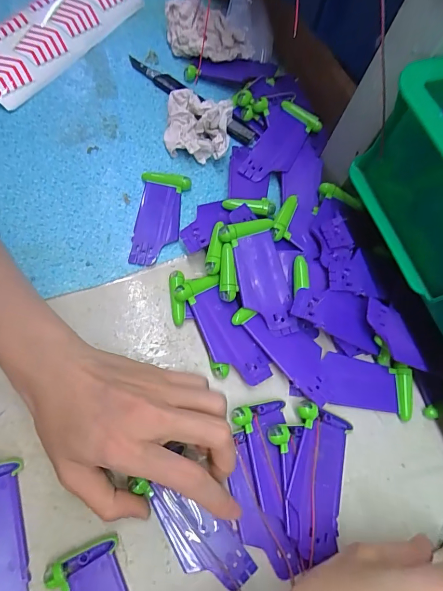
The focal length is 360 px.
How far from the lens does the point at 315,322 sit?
0.884 ft

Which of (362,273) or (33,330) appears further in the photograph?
(362,273)

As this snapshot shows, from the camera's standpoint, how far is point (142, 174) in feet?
1.07

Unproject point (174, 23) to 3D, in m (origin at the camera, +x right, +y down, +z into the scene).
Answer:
(-0.049, -0.278, 0.364)

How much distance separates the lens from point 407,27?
0.23 meters

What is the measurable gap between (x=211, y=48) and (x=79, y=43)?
0.14m

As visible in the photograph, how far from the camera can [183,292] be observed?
275 millimetres

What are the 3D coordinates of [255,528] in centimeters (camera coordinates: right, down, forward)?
(2.2, 15.0, 23.9)

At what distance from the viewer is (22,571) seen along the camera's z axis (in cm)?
21.6

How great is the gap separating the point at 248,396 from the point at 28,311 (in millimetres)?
167

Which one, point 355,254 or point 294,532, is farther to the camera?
point 355,254

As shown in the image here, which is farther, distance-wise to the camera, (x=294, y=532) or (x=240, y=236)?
(x=240, y=236)

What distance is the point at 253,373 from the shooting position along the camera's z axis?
0.885 ft

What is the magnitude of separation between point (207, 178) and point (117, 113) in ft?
0.37

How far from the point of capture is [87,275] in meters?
0.29

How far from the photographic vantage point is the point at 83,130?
33.9cm

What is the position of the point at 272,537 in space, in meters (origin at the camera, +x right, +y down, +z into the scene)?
(0.032, 0.155, 0.238)

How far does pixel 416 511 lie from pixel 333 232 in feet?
0.67

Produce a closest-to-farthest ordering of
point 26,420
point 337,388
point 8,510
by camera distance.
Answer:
1. point 8,510
2. point 26,420
3. point 337,388

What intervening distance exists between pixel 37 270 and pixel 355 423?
0.27 metres

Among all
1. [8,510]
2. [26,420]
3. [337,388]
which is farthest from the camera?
[337,388]

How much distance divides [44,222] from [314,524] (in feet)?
0.99

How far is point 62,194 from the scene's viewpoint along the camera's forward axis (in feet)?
1.02
